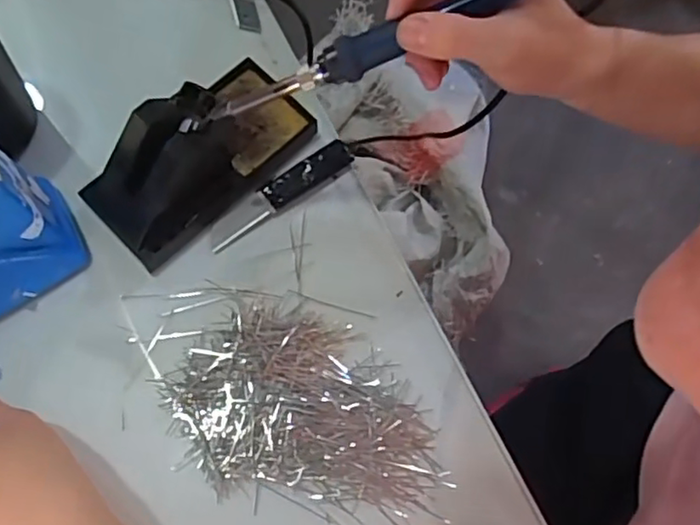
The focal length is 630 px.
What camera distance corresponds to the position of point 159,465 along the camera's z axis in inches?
14.88

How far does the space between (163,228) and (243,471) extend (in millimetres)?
173

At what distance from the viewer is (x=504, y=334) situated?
4.516 ft

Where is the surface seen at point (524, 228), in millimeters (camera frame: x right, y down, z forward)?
(348, -60, 1325)

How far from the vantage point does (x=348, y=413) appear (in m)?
0.398

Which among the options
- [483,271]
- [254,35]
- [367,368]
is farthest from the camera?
[483,271]

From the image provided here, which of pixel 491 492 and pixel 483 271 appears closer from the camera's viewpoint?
pixel 491 492

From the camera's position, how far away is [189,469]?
1.238ft

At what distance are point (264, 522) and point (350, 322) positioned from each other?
0.460 feet

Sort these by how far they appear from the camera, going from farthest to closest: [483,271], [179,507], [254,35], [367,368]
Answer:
[483,271] → [254,35] → [367,368] → [179,507]

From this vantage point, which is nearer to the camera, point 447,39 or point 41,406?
point 447,39

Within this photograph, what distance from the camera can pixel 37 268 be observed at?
39.7 centimetres

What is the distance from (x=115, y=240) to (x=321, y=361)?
16.5 centimetres

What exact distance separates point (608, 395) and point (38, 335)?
511 mm

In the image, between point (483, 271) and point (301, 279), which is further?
point (483, 271)

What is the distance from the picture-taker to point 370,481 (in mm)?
385

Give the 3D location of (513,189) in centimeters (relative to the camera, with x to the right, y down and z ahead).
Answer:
(36.0, -15.4, 147.5)

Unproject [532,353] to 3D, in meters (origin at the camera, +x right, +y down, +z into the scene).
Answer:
(0.386, 0.203, 1.375)

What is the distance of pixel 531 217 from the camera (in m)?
1.322

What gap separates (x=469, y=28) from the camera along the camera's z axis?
328 mm

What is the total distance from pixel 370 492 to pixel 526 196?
3.936ft

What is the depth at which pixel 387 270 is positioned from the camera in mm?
446

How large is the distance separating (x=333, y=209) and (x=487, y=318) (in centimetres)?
98.5
